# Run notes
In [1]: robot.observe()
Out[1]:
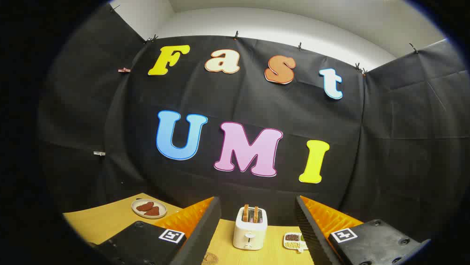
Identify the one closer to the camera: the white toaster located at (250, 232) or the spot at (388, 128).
the white toaster located at (250, 232)
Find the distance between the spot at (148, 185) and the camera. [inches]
33.8 inches
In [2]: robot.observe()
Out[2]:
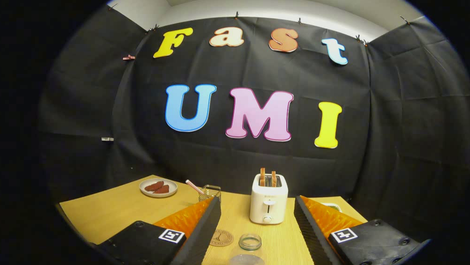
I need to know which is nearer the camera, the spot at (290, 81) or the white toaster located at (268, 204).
the white toaster located at (268, 204)
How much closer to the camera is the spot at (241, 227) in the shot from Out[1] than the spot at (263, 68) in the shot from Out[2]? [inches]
13.9 inches
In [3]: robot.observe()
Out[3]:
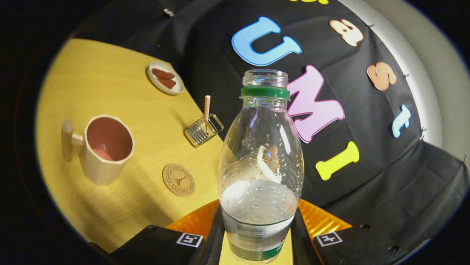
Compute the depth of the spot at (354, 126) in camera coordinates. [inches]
24.6 inches
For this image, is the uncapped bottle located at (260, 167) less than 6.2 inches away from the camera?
yes
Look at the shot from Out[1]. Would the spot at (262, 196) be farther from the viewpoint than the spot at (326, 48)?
no
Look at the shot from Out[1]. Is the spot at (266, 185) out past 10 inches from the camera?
yes
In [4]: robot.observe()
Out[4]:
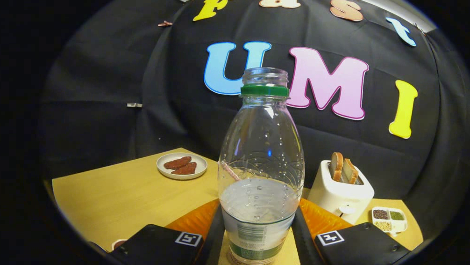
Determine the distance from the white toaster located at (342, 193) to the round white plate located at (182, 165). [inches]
20.2 inches
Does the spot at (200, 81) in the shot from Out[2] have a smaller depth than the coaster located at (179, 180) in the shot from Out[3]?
no
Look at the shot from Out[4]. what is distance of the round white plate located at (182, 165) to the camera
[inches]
21.3 inches
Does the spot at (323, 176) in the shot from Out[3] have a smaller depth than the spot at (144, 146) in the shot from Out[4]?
yes
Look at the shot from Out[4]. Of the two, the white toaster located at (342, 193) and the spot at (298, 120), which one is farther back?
the spot at (298, 120)
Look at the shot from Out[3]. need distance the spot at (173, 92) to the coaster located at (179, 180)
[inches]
17.1 inches
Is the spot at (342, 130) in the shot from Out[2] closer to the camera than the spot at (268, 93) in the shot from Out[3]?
no
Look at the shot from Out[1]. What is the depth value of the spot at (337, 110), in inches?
31.0 inches
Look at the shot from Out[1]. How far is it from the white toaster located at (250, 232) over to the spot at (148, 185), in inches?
30.6 inches
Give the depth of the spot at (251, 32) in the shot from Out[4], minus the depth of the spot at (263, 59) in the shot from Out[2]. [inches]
-8.4 inches
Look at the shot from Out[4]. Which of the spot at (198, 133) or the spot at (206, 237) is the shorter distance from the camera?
the spot at (206, 237)
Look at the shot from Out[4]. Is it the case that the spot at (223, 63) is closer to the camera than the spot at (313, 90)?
no
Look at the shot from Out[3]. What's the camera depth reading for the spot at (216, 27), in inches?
26.4 inches
